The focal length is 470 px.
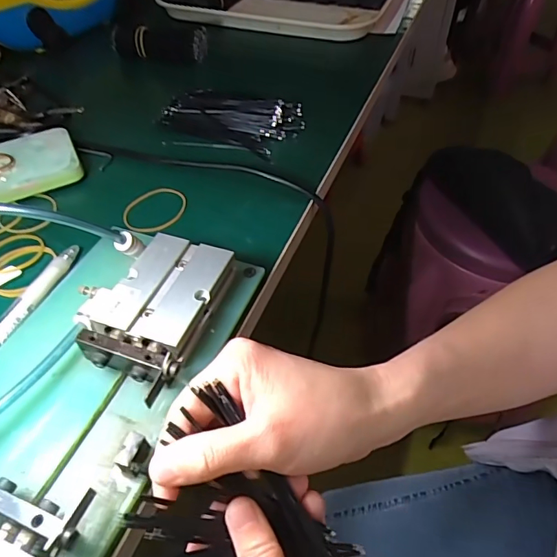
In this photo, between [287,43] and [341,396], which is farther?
[287,43]

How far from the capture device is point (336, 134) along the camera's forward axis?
1.414 feet

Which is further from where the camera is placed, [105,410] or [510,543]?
[510,543]

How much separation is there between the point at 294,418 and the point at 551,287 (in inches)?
7.83

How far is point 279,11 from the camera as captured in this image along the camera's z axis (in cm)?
65.2

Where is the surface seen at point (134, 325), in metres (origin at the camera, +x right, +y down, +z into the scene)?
(-0.078, 0.025, 0.255)

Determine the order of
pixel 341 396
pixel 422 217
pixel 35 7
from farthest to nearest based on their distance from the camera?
pixel 422 217, pixel 35 7, pixel 341 396

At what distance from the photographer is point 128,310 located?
0.260 m

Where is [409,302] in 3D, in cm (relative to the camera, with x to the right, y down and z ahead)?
(24.1, 4.4, 85.5)

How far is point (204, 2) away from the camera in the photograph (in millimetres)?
587

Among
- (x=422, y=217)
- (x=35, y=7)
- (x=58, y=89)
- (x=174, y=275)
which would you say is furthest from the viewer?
(x=422, y=217)

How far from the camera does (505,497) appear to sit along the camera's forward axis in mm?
404

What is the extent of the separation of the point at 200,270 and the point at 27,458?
0.130m

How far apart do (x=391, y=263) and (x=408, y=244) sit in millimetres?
79

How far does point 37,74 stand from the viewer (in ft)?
1.845

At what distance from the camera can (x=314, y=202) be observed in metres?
0.366

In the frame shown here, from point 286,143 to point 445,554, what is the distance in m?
0.375

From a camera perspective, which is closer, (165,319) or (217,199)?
(165,319)

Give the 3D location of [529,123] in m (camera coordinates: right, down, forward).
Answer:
(0.885, -0.545, 1.648)

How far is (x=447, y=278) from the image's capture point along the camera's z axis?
729 mm

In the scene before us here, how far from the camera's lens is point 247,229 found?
345 mm

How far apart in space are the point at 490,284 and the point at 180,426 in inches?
23.64

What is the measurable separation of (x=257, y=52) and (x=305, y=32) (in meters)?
0.070
